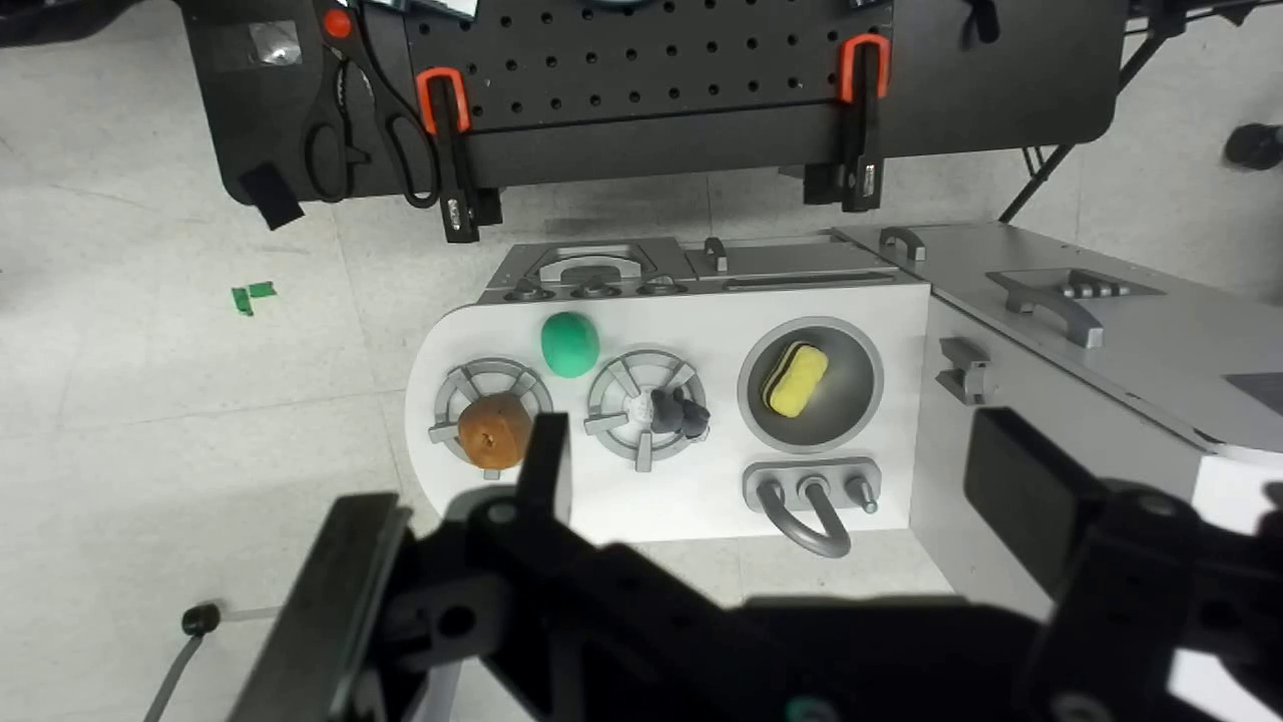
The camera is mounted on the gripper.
**Could you estimate the x, y, z coordinates of the grey faucet relative to the camera? I'd like them in inches, and the axes are x forward, y right, z down.**
(33.0, 7.6, 5.7)

